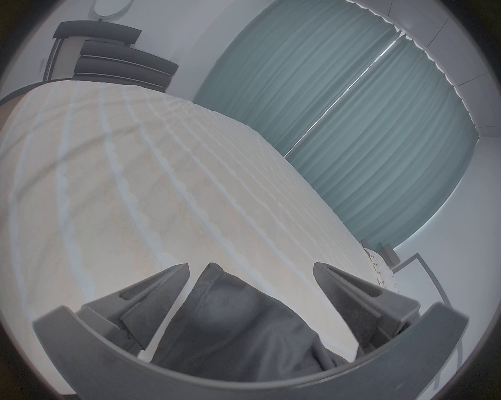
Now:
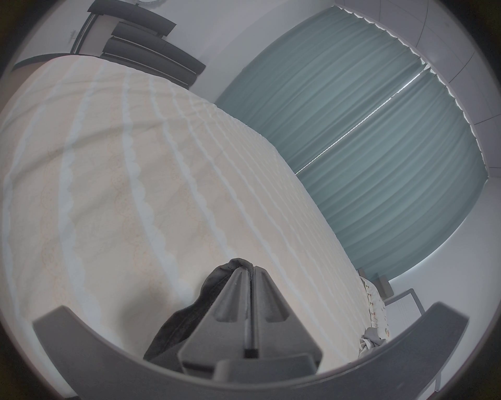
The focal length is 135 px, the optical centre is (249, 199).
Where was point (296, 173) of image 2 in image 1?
[285, 155]
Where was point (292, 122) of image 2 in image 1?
[274, 105]
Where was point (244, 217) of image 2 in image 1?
[225, 196]
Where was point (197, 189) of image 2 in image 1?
[176, 177]
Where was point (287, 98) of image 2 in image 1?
[265, 82]
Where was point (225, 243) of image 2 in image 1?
[207, 220]
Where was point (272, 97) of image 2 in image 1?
[249, 84]
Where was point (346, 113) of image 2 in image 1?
[326, 88]
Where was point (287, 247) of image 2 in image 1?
[275, 221]
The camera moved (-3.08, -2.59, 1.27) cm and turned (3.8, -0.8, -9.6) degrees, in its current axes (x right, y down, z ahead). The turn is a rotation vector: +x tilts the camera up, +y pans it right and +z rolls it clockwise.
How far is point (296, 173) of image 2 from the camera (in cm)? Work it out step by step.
Match in image 1: (285, 155)
Lens distortion: small
With the camera's turn undone = (285, 155) rotated by (-3.8, 0.8, 9.6) degrees = (292, 171)
Parallax in x = 292 - 296 = -4 px, too small to triangulate
Estimated depth ≈ 141.0 cm
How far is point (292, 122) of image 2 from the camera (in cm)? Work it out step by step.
Match in image 1: (274, 105)
Lens distortion: too large to triangulate
Estimated depth ≈ 134.4 cm
